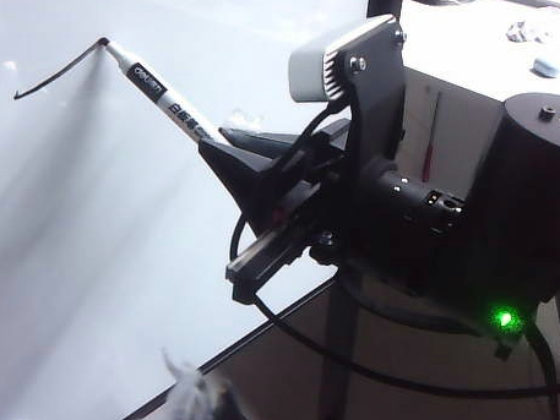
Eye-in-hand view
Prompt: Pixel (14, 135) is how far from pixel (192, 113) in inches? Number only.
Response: 4.4

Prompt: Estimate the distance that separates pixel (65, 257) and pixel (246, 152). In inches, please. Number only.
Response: 7.1

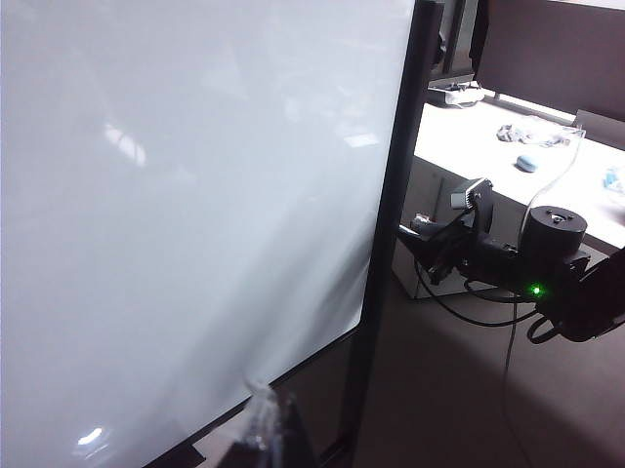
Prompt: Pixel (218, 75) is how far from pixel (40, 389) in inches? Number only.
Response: 11.8

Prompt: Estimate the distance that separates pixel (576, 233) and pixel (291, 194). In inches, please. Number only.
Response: 12.3

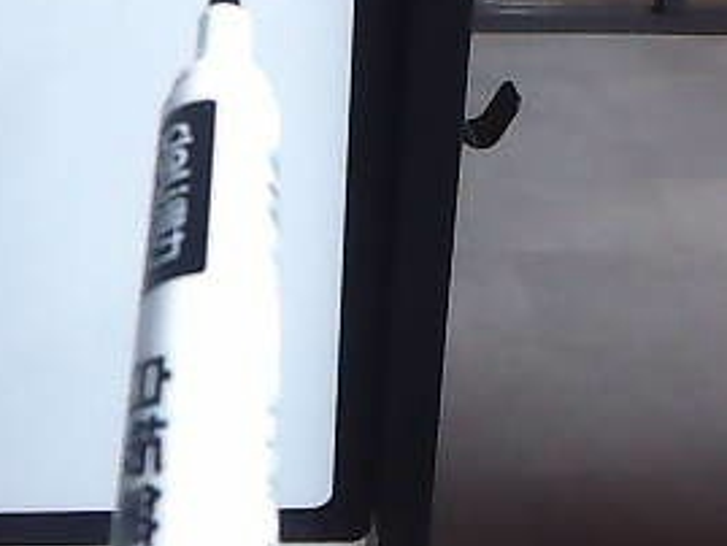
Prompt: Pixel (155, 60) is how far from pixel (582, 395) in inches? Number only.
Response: 57.3

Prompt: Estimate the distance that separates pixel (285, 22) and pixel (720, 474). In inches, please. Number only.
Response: 54.3

